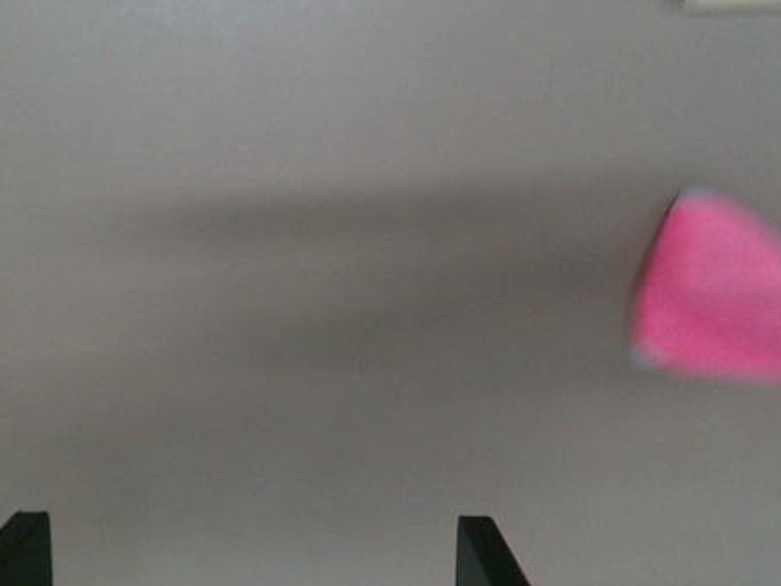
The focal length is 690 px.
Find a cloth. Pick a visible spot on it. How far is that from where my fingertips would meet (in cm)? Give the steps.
Where the fingertips would meet: at (257, 528), depth ≈ 16.4 cm
Cloth: at (748, 311), depth ≈ 50.1 cm
Forward = object depth − fingertip depth = 50.1 − 16.4 = 33.7 cm
Right of the fingertips ≈ 33.9 cm
Down from the fingertips ≈ -3.1 cm
Distance = √(forward² + right² + down²) = √(33.7² + 33.9² + (-3.1)²) = 47.9 cm
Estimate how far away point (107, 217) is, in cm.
47.3
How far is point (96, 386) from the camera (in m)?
0.508
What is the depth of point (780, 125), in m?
0.468
